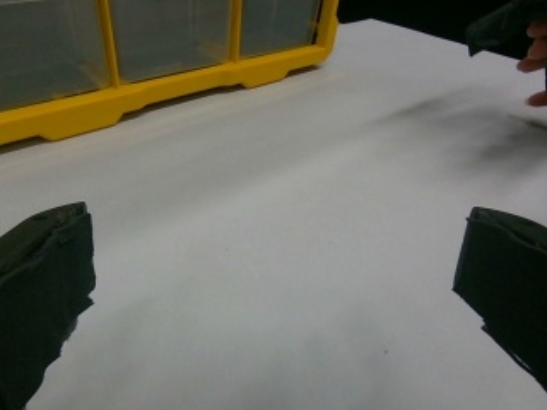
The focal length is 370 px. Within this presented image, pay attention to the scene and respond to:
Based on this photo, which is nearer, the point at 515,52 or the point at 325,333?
the point at 325,333

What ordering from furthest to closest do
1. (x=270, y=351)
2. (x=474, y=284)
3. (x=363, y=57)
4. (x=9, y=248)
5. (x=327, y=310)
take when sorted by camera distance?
(x=363, y=57)
(x=327, y=310)
(x=270, y=351)
(x=474, y=284)
(x=9, y=248)

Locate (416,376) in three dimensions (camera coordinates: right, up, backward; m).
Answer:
(0.059, -0.071, -0.159)

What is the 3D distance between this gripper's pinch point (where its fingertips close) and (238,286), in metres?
0.076

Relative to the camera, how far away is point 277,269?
194 mm

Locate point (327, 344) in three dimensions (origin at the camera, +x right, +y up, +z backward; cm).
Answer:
(2.3, -6.1, -16.4)

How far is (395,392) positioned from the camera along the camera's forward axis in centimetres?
15.2

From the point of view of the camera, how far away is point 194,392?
0.139 m

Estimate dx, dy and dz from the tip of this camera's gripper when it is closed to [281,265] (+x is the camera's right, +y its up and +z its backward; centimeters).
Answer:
(0.5, -2.4, -8.1)

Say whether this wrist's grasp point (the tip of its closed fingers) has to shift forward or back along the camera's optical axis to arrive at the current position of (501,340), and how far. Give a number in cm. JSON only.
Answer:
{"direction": "back", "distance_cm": 3.3}

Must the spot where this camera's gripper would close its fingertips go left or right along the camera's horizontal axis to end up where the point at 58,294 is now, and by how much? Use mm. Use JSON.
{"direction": "left", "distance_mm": 42}

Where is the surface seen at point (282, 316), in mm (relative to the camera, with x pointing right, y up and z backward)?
(4, -51, -172)

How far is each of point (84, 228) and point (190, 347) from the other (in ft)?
0.297

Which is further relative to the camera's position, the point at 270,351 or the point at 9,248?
the point at 270,351

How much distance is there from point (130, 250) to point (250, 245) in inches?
2.52

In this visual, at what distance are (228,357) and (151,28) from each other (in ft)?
0.825

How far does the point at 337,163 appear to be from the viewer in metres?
0.281

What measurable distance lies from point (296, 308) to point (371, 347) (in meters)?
0.036

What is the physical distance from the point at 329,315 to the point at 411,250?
0.071 m

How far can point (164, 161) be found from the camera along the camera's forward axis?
0.839 ft

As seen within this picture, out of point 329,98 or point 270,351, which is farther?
point 329,98

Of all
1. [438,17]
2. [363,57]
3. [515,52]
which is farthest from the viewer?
[438,17]

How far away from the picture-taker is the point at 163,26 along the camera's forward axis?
28.8 centimetres

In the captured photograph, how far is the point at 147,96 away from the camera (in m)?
0.297

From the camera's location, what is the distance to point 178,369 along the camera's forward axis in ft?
0.476

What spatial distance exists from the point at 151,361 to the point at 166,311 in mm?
24

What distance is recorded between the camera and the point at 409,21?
2.150 feet
